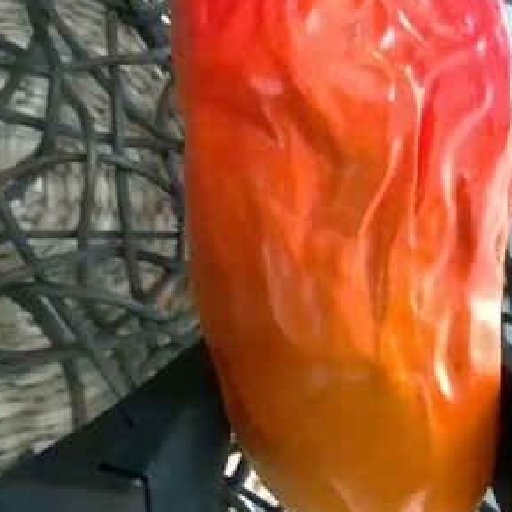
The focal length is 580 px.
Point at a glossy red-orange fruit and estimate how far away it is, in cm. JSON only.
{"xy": [339, 237], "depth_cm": 7.2}
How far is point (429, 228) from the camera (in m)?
0.074
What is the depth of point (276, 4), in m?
0.069
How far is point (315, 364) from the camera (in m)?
0.075
